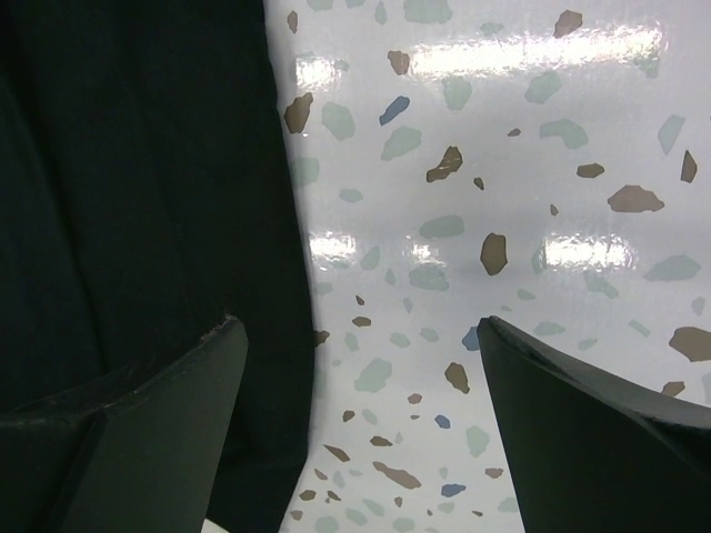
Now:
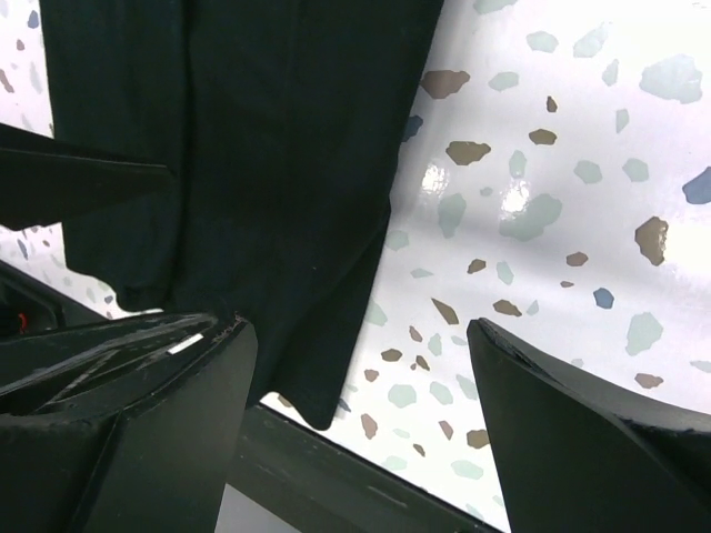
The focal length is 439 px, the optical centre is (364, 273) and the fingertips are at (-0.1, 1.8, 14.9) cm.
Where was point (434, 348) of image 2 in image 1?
[339, 482]
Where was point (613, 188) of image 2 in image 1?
[420, 348]
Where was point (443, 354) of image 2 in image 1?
[347, 485]
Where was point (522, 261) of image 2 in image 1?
[379, 406]
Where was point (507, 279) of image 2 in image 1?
[373, 420]
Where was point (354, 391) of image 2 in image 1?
[287, 531]
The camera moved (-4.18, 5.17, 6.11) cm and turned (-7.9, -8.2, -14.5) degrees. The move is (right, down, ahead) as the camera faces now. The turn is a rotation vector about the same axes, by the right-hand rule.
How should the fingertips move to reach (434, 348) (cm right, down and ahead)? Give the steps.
Same point in image 1: (339, 482)
Lens distortion: small
With the camera's turn undone = (339, 482) rotated by (7.9, 8.2, 14.5) degrees = (360, 407)
Parallax in x = 360 - 434 = -74 px
Pixels from centre = 360 - 364 = -4 px
Depth = (focal length × move right - pixels from centre × move ahead) / parallax = (439 × (-4.18) - (-4) × 6.11) / (-74) = (-1835.02 - (-24.44)) / (-74) = -1810.58 / (-74) = 24.5 cm
Right of the camera = (x - centre x) × depth / focal length = (434 - 364) × 24.5 / 439 = 3.9 cm
Down from the camera = (y - centre y) × depth / focal length = (348 - 273) × 24.5 / 439 = 4.2 cm
From the fingertips = (right, down, depth) - fingertips = (3.9, 4.2, 24.5) - (-0.1, 1.8, 14.9) = (4.0, 2.4, 9.6) cm
If I closed now, would that point be between the fingertips? no
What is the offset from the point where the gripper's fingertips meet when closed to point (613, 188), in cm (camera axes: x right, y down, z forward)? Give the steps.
Same point in image 1: (420, 348)
Lens distortion: small
With the camera's turn undone = (420, 348) rotated by (7.9, 8.2, 14.5) degrees = (470, 308)
Parallax in x = 470 - 613 = -143 px
Pixels from centre = 470 - 364 = 106 px
Depth = (focal length × move right - pixels from centre × move ahead) / parallax = (439 × (-4.18) - 106 × 6.11) / (-143) = (-1835.02 - 647.66) / (-143) = -2482.68 / (-143) = 17.4 cm
Right of the camera = (x - centre x) × depth / focal length = (613 - 364) × 17.4 / 439 = 9.9 cm
Down from the camera = (y - centre y) × depth / focal length = (188 - 273) × 17.4 / 439 = -3.4 cm
From the fingertips = (right, down, depth) - fingertips = (9.9, -3.4, 17.4) - (-0.1, 1.8, 14.9) = (10.0, -5.2, 2.5) cm
If I closed now, would that point be between the fingertips? no
